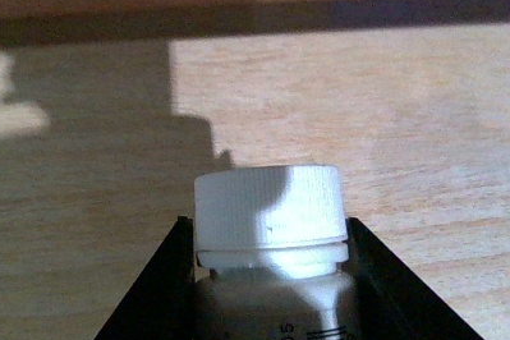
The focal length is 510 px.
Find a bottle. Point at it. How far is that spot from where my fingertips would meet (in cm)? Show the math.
Where the fingertips would meet: at (265, 239), depth ≈ 10.0 cm
Bottle: at (270, 234), depth ≈ 8.1 cm
Forward = object depth - fingertip depth = 8.1 - 10.0 = -1.9 cm
Right of the fingertips ≈ -0.1 cm
Down from the fingertips ≈ -0.5 cm
Total distance = √(forward² + right² + down²) = √((-1.9)² + (-0.1)² + (-0.5)²) = 2.0 cm
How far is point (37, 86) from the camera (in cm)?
20.5
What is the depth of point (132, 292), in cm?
7.7
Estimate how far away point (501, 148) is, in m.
0.21
